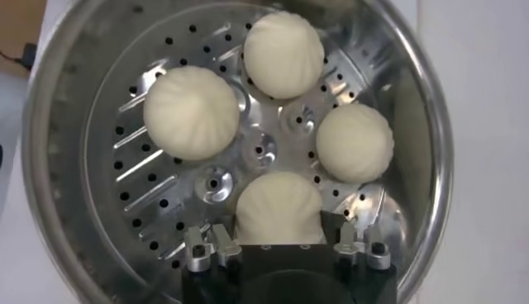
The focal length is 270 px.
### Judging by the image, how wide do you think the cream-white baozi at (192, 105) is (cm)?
7.0 centimetres

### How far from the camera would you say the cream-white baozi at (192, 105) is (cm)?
18.9 centimetres

